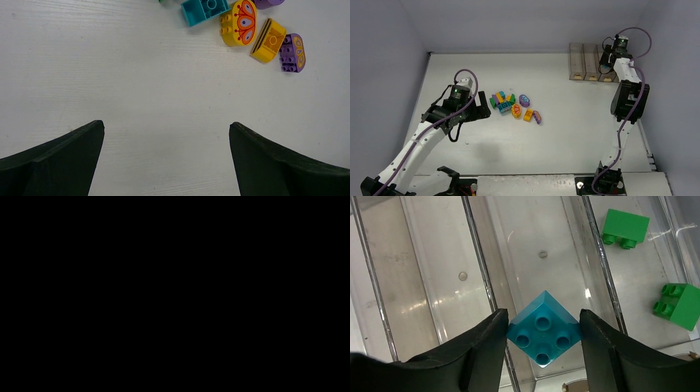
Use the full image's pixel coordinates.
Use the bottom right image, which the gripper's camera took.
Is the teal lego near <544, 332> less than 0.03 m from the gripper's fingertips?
yes
